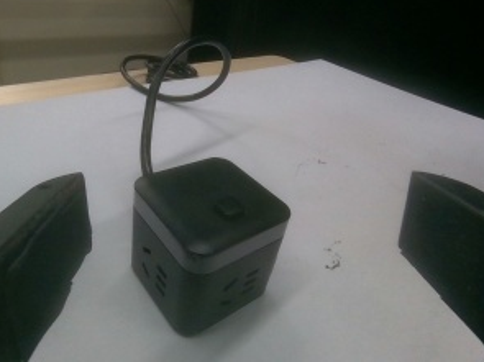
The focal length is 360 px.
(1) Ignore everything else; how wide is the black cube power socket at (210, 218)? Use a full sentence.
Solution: To fit around the black cube power socket at (210, 218), the fingers should spread 8.3 cm.
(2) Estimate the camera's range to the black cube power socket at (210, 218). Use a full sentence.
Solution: Measured from the camera, the black cube power socket at (210, 218) is 15.6 cm away.
